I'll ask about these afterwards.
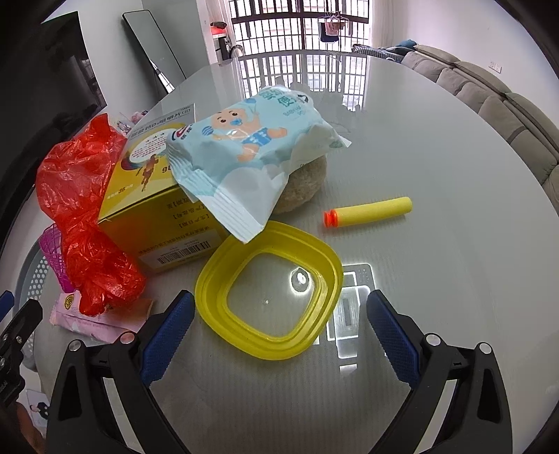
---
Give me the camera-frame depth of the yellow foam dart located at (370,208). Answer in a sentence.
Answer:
The camera is 14.2 cm from the yellow foam dart located at (370,208).
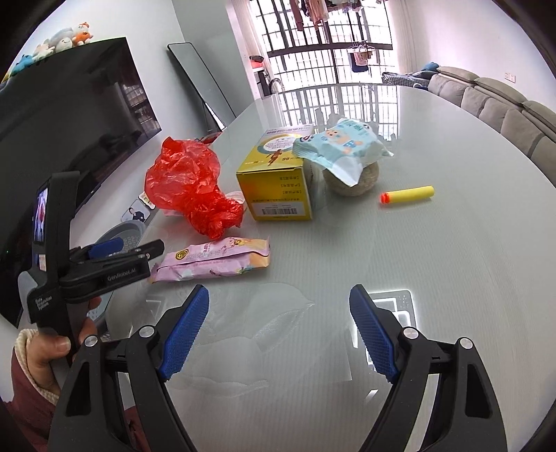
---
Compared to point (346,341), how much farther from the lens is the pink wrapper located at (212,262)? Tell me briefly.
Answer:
The pink wrapper located at (212,262) sits 5.7 cm further back.
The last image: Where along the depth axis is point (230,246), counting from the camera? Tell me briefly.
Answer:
Somewhere near 19.6 cm.
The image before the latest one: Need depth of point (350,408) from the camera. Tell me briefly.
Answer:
8.6 cm.
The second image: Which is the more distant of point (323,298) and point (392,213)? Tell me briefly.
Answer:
Looks like point (392,213).
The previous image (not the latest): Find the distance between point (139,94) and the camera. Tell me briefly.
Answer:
I'd estimate 117.8 cm.
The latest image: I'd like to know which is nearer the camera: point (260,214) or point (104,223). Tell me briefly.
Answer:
Point (260,214), by the look of it.
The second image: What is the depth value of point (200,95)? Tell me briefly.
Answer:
Point (200,95) sits about 151.1 cm away.
